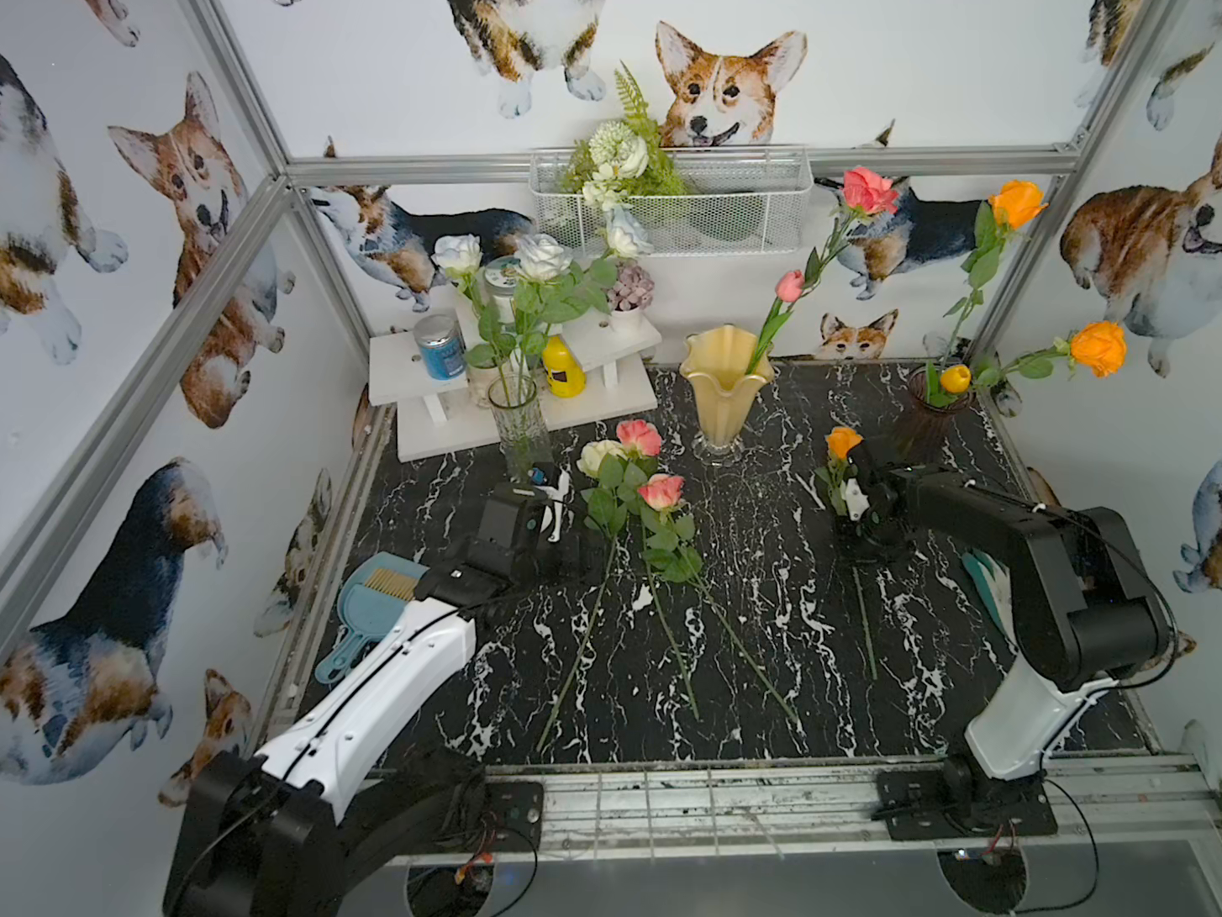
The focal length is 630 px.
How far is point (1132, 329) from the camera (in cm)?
88.9
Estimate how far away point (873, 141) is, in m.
0.96
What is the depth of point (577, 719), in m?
0.83
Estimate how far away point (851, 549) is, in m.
0.87
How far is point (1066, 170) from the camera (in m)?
0.95
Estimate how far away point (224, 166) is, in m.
0.83
